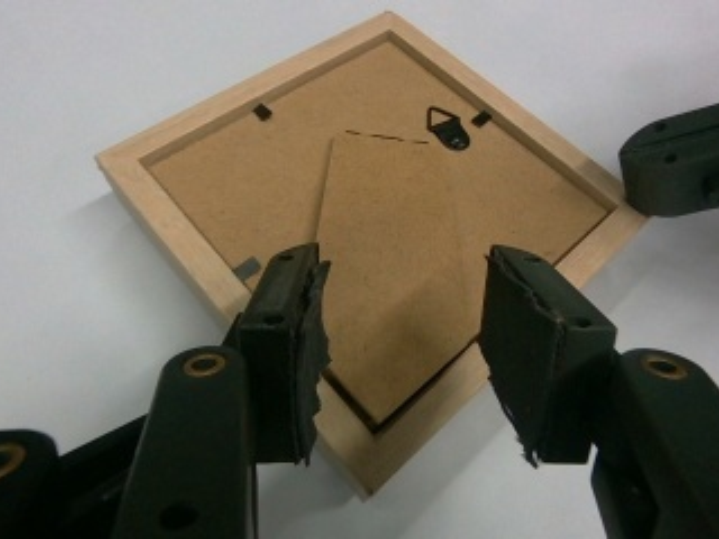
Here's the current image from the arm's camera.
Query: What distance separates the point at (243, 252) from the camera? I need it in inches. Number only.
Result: 5.3
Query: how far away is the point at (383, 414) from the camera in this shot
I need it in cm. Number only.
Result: 11.2
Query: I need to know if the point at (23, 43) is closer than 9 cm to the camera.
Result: nope
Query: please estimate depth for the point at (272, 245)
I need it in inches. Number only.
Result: 5.3
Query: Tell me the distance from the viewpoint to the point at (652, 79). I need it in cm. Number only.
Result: 22.5
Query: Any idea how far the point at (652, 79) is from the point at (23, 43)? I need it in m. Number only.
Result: 0.280
